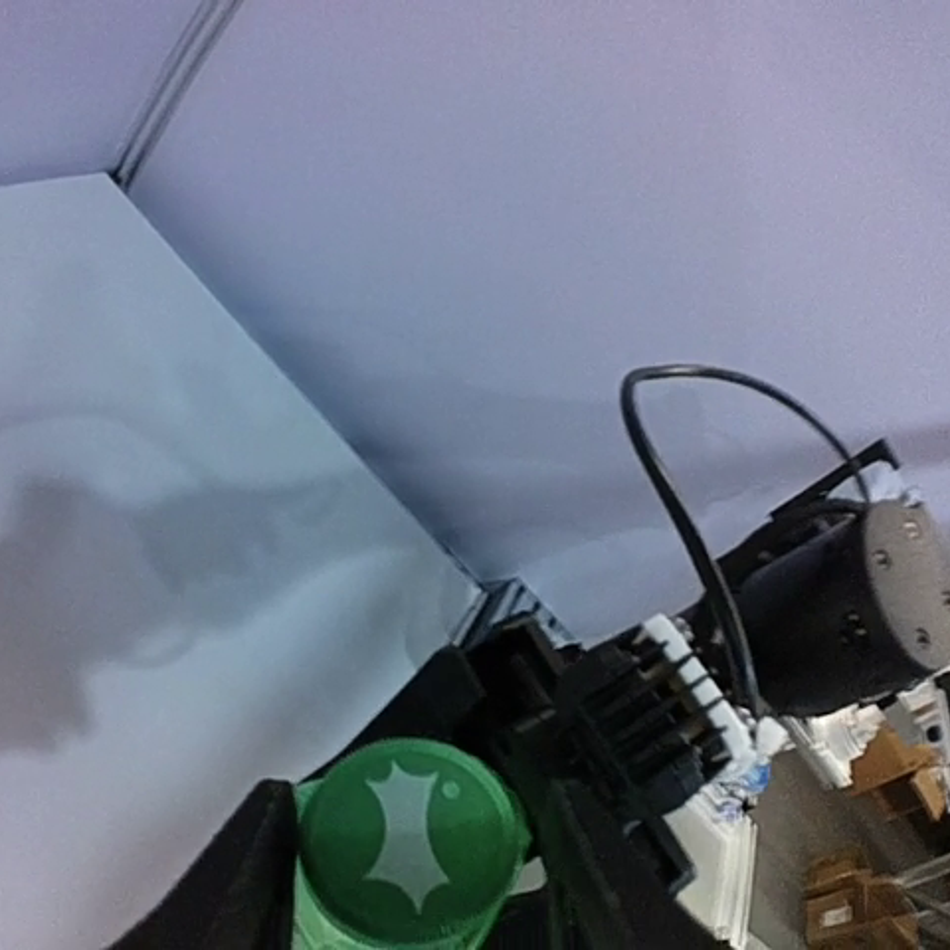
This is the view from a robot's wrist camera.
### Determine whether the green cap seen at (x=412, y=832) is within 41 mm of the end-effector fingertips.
Yes

